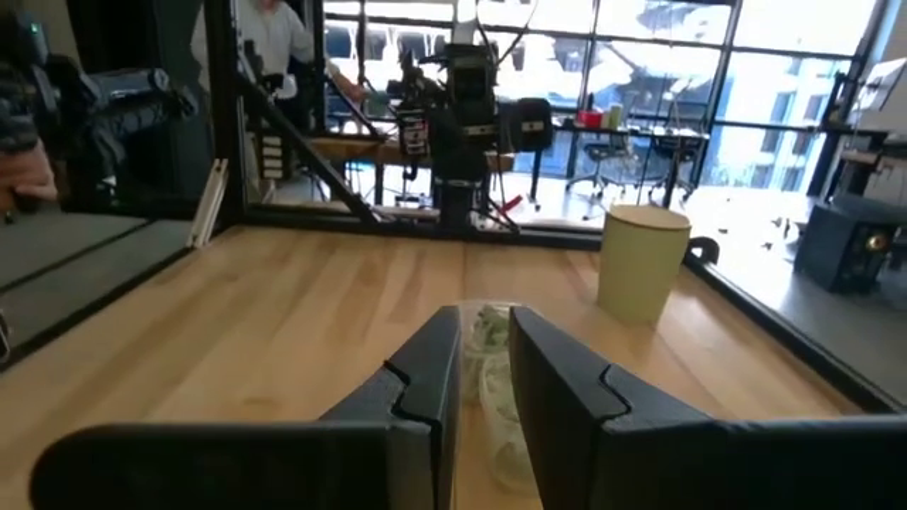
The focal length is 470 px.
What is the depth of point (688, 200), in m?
4.32
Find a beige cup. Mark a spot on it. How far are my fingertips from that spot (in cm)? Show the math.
Where the fingertips would meet: at (495, 331), depth ≈ 10.9 cm
Beige cup: at (646, 231), depth ≈ 49.9 cm
Forward = object depth - fingertip depth = 49.9 - 10.9 = 39.0 cm
Right of the fingertips ≈ 20.2 cm
Down from the fingertips ≈ -4.1 cm
Total distance = sqrt(forward^2 + right^2 + down^2) = sqrt(39.0^2 + 20.2^2 + (-4.1)^2) = 44.1 cm
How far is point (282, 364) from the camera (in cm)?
40.3
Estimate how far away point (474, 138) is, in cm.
56.6
